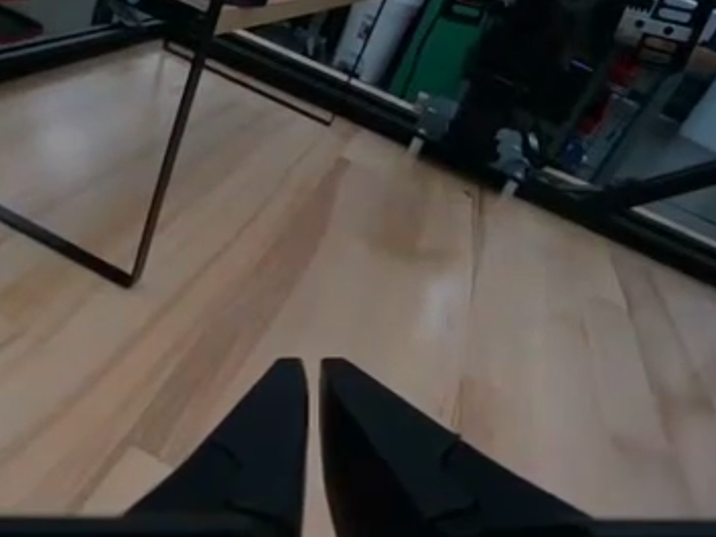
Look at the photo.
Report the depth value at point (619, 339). 540 millimeters.
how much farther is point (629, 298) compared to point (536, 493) 555 millimeters.
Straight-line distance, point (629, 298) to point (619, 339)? 93 millimeters.
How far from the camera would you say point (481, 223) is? 629 millimeters.
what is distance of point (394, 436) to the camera 76 millimeters.
